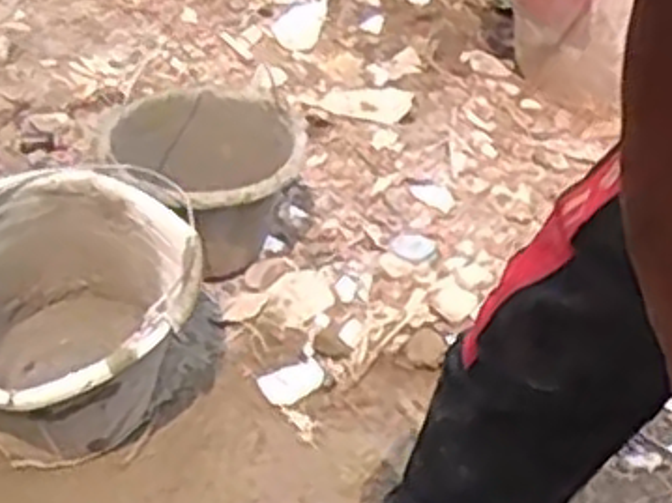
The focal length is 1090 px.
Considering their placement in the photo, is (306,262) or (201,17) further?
(201,17)

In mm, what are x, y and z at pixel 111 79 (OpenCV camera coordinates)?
(-337, -259, 1614)

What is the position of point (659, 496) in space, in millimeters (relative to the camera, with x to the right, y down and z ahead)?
(342, 259, 1172)

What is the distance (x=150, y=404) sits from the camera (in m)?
1.19

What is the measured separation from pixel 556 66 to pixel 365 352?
0.58 m

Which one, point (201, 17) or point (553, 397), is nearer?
point (553, 397)

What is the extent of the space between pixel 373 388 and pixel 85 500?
34.7 centimetres

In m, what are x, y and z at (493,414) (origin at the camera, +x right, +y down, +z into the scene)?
(0.111, 0.115, 0.777)

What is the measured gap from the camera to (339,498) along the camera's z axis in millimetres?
1140

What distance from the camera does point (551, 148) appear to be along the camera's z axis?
1.60m

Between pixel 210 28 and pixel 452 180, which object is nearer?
pixel 452 180

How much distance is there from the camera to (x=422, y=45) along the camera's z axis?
5.750 ft

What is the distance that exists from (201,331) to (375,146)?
1.403 feet

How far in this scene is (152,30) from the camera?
171.0 centimetres

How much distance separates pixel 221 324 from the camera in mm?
1290

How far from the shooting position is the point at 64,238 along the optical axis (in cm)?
120.7

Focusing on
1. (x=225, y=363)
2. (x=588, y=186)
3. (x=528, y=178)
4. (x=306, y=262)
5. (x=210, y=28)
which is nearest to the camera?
(x=588, y=186)

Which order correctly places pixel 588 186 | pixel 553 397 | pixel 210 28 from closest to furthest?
pixel 588 186 → pixel 553 397 → pixel 210 28

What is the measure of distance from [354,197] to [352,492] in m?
0.47

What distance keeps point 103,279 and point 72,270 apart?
0.124 ft

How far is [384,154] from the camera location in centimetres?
154.5

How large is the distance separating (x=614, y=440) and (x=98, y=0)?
1248 millimetres

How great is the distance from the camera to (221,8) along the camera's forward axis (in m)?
1.78
